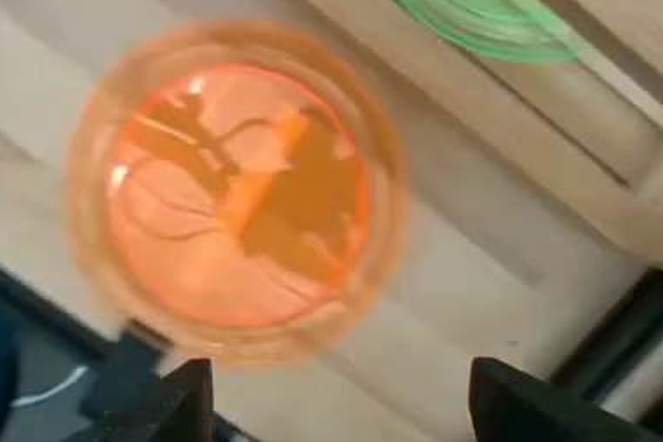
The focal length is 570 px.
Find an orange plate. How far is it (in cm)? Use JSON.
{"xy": [235, 192], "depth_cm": 24.9}
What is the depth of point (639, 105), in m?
0.23
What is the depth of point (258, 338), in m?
0.27
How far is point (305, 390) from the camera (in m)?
0.28
